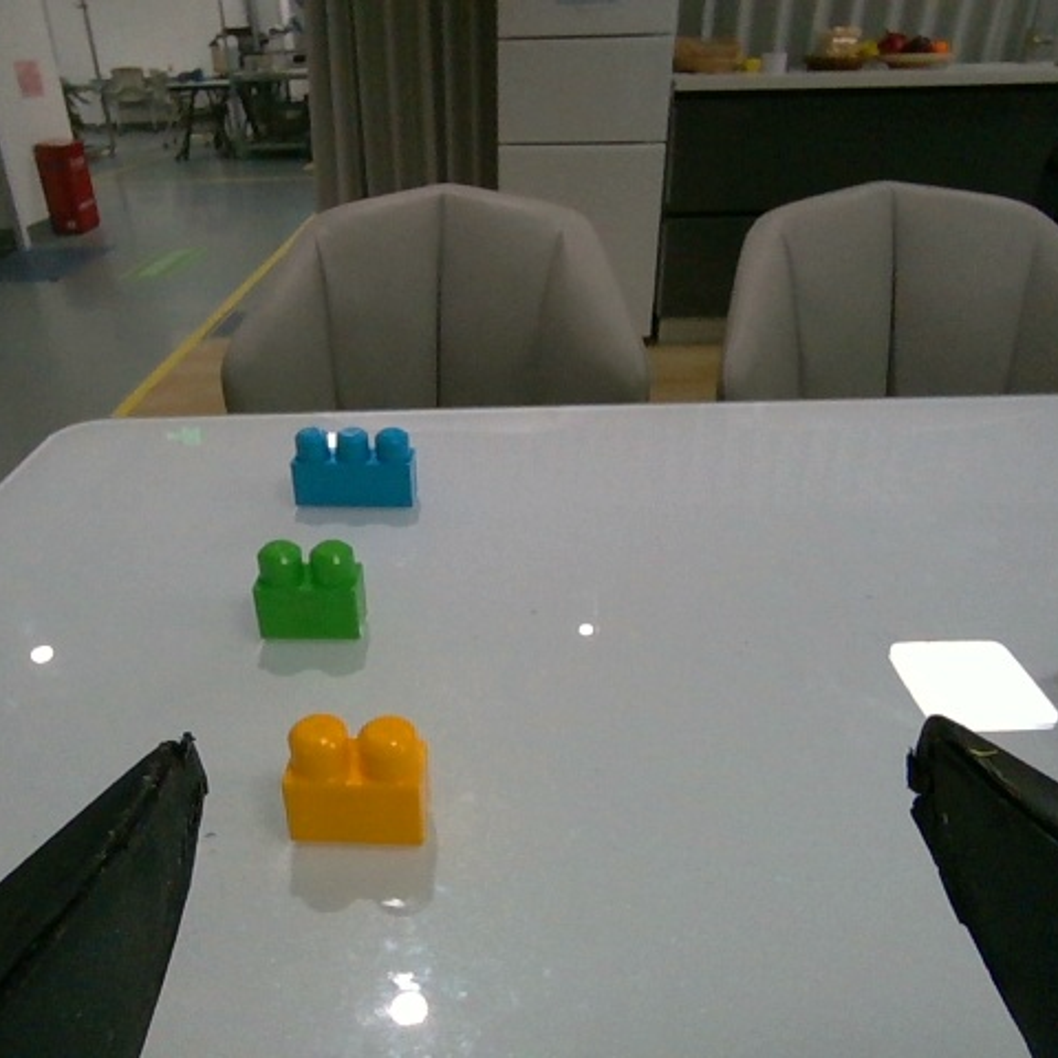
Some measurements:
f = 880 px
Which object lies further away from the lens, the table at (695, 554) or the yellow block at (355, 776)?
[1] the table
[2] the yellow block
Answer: 1
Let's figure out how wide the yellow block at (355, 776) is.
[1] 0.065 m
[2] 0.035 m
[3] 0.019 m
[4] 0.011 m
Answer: 1
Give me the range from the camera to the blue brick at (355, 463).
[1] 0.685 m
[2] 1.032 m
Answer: 1
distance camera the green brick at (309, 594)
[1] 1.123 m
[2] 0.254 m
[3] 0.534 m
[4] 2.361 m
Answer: 3
